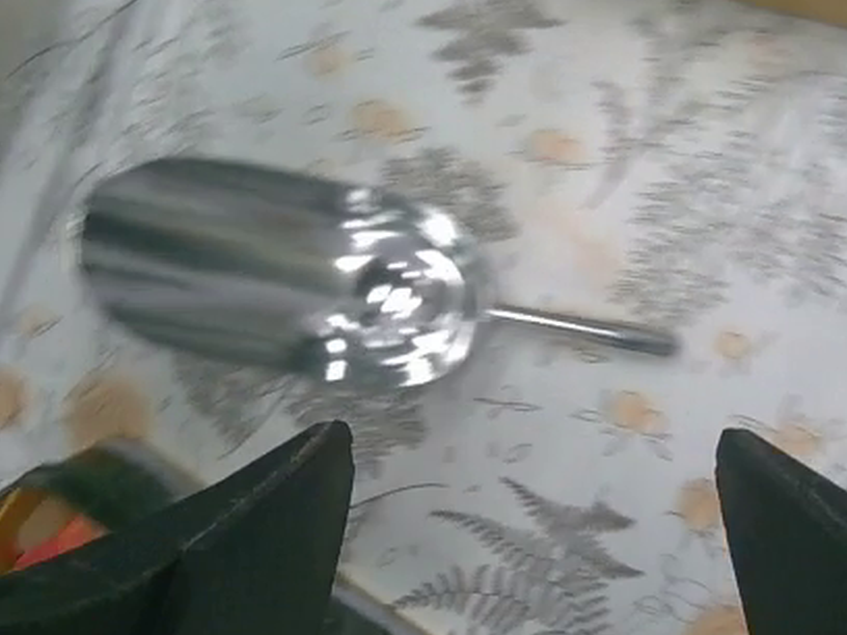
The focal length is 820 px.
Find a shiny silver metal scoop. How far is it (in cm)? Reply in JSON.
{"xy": [239, 264], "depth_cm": 23.2}
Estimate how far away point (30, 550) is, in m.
0.273
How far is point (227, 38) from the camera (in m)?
0.270
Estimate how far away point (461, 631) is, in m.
0.295
